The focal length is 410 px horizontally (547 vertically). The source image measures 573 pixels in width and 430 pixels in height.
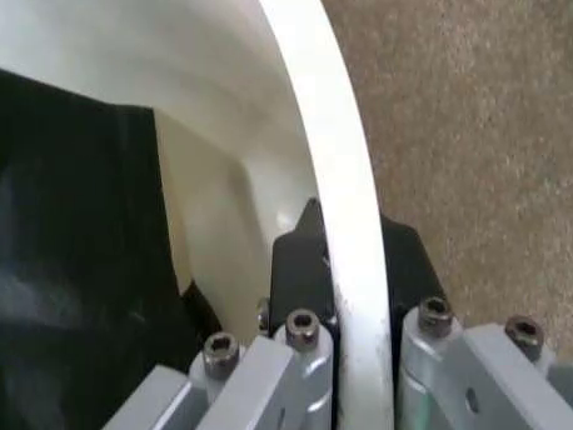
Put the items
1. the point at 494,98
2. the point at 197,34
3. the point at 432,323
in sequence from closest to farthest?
1. the point at 432,323
2. the point at 197,34
3. the point at 494,98

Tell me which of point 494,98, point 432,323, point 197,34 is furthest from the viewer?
point 494,98

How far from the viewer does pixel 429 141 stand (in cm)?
30.5

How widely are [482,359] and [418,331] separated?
1.7 centimetres

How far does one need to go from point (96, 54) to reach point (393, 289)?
0.518 ft

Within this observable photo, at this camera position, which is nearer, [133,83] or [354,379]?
[354,379]

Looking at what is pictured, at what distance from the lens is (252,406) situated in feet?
0.224

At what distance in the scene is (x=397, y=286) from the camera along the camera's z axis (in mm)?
100

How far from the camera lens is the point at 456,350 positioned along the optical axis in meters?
0.082

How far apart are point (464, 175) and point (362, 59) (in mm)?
108

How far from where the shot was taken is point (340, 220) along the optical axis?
0.098 m

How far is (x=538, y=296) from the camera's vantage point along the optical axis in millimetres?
268

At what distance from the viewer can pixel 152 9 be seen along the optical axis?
0.160 meters

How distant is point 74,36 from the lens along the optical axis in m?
0.182

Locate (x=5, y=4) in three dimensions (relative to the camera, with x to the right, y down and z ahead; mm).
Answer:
(-121, -68, 174)

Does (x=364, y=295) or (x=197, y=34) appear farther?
(x=197, y=34)

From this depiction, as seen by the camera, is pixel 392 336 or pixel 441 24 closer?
pixel 392 336

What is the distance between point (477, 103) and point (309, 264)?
241mm

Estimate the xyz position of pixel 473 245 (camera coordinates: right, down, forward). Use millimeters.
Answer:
(134, 16, 287)

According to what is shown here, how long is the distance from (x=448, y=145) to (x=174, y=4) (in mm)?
220

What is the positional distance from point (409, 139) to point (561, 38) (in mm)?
113

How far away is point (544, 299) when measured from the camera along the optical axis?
10.49 inches

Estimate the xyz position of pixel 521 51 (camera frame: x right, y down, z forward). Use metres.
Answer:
(0.168, -0.087, 0.286)
